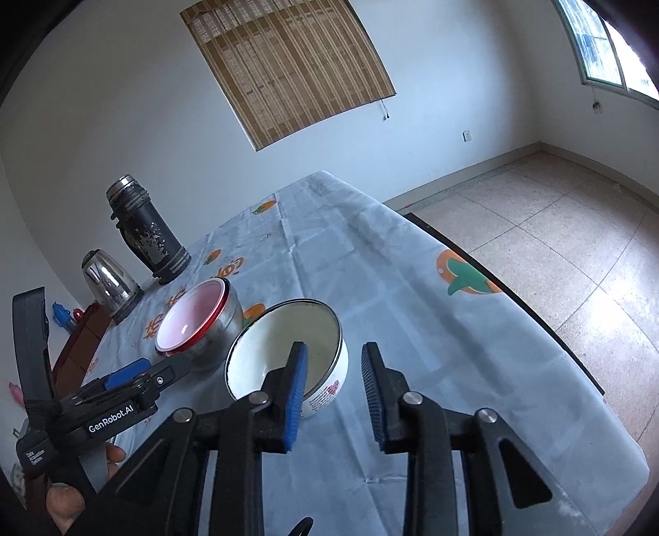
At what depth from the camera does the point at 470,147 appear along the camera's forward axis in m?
1.887

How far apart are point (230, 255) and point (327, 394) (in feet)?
1.478

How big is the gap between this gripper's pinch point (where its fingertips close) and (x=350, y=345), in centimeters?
10.0

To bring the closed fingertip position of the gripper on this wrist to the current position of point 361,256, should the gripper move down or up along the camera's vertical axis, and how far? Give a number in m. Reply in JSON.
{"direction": "up", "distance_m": 0.072}

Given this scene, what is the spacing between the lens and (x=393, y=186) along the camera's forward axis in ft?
6.474

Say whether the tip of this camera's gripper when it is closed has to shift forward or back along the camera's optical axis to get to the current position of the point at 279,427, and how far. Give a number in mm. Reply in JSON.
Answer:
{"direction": "back", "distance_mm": 60}

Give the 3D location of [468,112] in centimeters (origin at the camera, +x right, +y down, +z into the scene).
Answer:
(126.7, -158.8, 169.0)

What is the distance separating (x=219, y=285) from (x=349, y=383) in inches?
7.61

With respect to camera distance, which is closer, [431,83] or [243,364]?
[243,364]

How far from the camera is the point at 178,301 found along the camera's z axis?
0.990 ft

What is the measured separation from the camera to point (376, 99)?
1560mm

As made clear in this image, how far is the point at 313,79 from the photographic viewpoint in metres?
1.404

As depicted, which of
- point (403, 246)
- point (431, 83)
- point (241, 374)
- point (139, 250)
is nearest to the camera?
point (241, 374)

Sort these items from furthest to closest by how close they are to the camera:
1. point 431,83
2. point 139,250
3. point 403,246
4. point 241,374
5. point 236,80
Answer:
point 431,83
point 236,80
point 139,250
point 403,246
point 241,374

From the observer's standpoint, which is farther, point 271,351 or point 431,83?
point 431,83

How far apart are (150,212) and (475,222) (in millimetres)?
1855

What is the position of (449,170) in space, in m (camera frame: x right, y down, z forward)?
(1.082, -1.041, 1.982)

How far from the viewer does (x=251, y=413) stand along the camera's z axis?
0.231 feet

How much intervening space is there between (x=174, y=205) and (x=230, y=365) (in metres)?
1.959

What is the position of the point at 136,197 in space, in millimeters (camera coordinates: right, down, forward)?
(-516, -229, 493)

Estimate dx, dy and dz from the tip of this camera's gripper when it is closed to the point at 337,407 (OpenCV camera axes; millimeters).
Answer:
(4, 61, 54)

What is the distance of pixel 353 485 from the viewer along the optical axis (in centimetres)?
13.0

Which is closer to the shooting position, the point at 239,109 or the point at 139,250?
the point at 139,250

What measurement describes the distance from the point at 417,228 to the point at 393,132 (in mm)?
1850

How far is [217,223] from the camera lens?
71.50 inches

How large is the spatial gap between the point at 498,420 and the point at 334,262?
290 millimetres

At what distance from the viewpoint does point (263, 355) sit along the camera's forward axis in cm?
23.3
